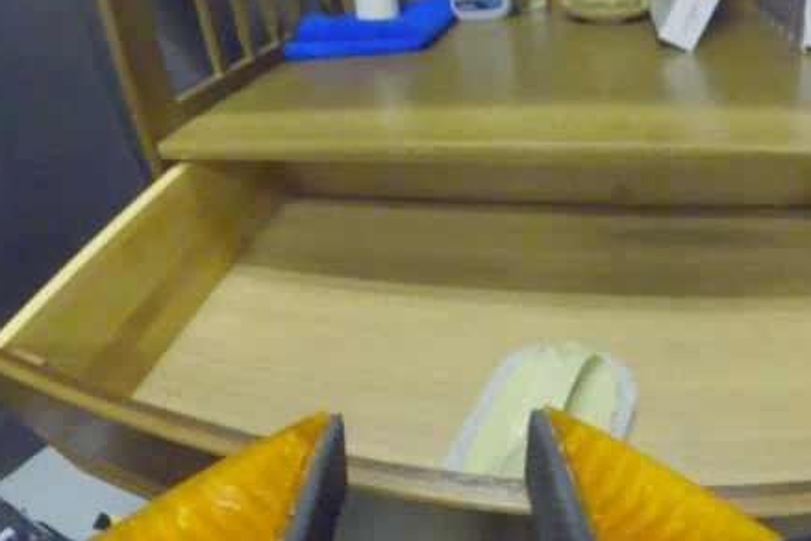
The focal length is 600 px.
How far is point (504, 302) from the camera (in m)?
0.36
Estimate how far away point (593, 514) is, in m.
0.09
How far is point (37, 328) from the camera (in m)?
0.25
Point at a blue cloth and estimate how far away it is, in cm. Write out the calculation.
Location: (330, 37)
Edge pixels: (286, 46), (452, 16)
Apparent span = √((452 - 286)² + (46 - 16)²) = 169 px
Actual span ≈ 15.8 cm
Distance from the camera = focal length × actual span / apparent span = 600 × 15.8 / 169 = 56.1 cm
